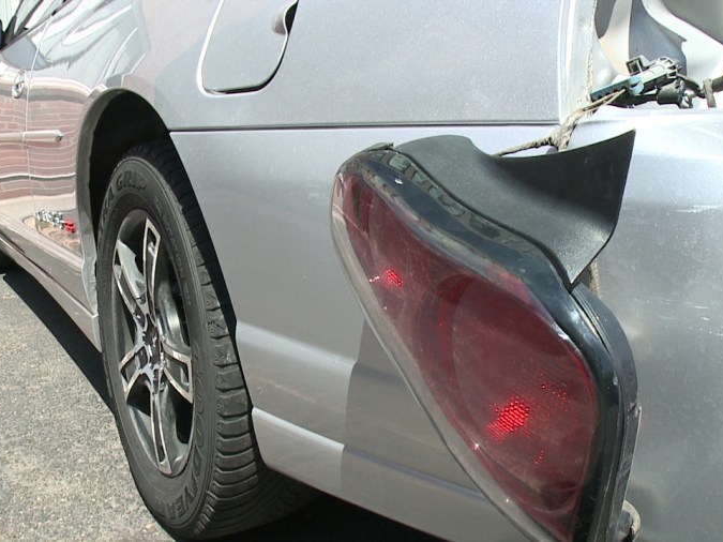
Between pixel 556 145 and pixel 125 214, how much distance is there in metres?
1.34

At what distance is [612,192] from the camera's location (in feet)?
3.00

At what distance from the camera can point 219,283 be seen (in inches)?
70.0

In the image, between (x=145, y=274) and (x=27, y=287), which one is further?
(x=27, y=287)

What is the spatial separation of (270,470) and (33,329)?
2.58 metres

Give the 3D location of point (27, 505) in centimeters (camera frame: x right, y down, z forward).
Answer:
(-95, 66, 239)

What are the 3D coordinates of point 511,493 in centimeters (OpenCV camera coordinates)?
(18, 26, 98)

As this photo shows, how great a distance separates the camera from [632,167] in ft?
3.33

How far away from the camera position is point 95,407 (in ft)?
10.1

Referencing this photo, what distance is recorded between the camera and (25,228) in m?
3.35

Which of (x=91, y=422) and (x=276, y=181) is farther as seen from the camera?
(x=91, y=422)

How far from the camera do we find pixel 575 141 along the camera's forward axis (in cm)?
107

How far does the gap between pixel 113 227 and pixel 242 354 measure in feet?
2.34

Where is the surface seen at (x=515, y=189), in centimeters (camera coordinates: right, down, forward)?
(18, -10, 98)

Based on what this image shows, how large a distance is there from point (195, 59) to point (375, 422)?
844 mm

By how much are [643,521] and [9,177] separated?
9.96 ft

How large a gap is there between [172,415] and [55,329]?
83.7 inches

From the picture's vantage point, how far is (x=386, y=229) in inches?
39.9

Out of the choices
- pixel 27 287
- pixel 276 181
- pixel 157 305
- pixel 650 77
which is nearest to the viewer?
pixel 650 77

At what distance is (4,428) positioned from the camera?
9.49 ft

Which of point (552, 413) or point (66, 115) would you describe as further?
point (66, 115)

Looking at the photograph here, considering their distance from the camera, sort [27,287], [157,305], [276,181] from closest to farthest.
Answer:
1. [276,181]
2. [157,305]
3. [27,287]

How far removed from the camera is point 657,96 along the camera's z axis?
1.19m
